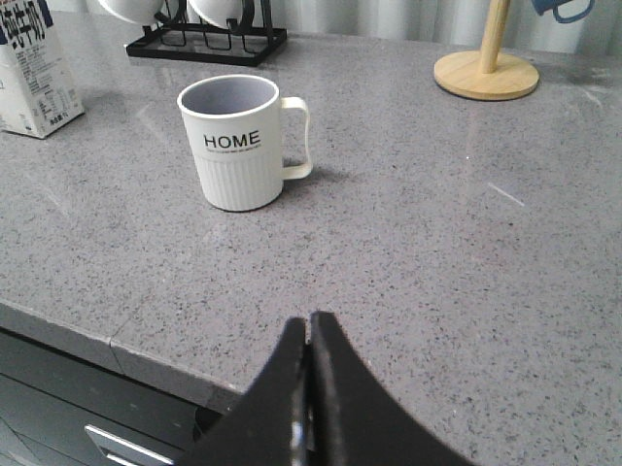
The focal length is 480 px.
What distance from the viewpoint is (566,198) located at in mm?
417

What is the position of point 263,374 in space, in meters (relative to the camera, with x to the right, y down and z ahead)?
(-0.008, 0.027, 0.084)

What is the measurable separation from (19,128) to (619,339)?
23.92 inches

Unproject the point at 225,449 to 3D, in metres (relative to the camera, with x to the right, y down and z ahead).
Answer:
(-0.011, 0.030, 0.063)

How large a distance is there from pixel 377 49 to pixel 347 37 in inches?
2.77

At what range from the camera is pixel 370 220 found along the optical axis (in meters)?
0.41

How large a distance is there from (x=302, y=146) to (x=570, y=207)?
0.26 m

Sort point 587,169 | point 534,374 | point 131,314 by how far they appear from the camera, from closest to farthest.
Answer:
1. point 534,374
2. point 131,314
3. point 587,169

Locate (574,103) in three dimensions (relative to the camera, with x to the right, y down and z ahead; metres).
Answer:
(0.305, -0.135, 0.552)

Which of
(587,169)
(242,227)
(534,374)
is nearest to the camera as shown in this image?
(534,374)

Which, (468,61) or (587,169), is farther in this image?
(468,61)

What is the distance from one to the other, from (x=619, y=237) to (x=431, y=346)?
0.19 metres

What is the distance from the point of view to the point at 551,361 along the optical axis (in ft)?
0.97

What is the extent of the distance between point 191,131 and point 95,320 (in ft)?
0.52

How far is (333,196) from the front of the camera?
1.435 feet

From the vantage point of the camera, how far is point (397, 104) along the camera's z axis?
0.57 m

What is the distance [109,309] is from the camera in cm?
34.5

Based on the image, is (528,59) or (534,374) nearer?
(534,374)

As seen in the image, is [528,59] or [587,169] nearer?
[587,169]

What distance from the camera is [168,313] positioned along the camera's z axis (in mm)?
339

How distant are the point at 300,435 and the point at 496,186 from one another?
16.17 inches

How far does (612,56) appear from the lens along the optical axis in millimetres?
670

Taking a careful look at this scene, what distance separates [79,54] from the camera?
766 mm
